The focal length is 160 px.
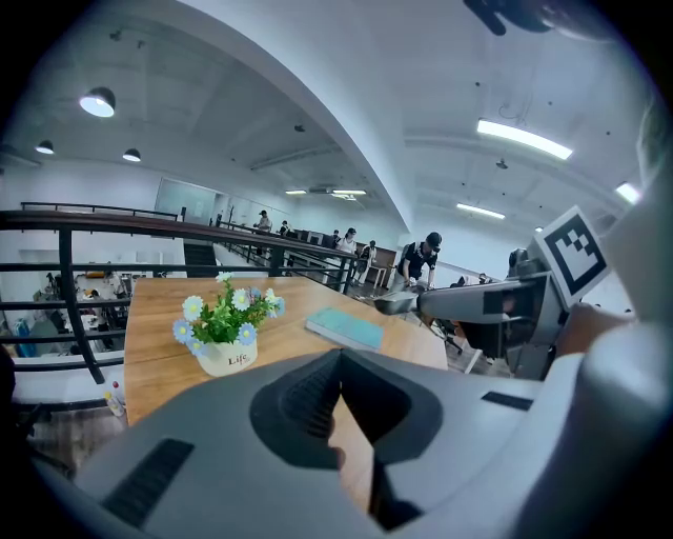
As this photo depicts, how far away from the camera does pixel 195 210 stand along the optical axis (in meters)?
3.84

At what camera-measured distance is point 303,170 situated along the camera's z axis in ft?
14.60

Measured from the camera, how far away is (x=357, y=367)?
84 millimetres

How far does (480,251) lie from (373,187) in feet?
12.55

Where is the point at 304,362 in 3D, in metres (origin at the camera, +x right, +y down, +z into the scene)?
(-0.019, 0.055, 0.085)

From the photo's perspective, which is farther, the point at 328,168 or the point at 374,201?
the point at 374,201

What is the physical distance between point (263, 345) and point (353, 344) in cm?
25.5

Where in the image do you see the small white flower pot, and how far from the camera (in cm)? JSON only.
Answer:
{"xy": [227, 359], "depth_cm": 22.9}

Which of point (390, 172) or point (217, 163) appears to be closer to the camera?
point (390, 172)

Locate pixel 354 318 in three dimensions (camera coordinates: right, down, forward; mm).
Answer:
(72, 189, 601)

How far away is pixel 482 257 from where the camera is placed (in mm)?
3581

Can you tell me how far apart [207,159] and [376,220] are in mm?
5733

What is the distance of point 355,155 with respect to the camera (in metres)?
1.56

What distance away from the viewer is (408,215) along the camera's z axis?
388.8cm

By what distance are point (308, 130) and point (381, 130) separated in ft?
6.04

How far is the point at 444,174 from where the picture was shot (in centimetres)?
292.3

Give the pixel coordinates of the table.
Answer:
(159, 315)

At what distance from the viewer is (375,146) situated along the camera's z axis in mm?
1711

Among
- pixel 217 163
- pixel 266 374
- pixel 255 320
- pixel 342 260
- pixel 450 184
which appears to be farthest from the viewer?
pixel 217 163
